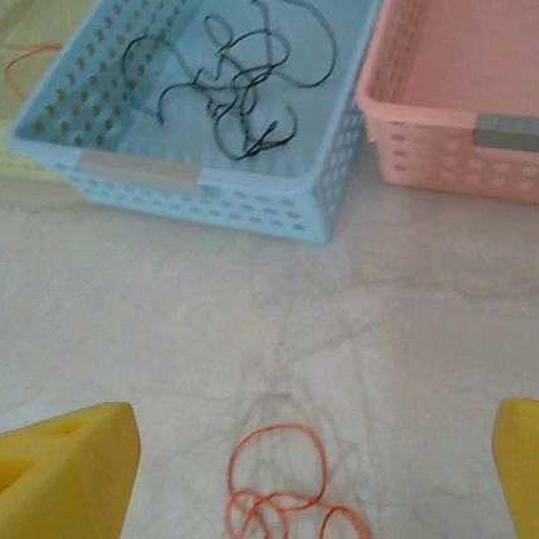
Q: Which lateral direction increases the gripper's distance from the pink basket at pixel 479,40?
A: Left
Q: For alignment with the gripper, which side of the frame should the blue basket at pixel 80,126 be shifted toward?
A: Right
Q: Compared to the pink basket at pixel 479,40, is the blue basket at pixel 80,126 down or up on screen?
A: Down
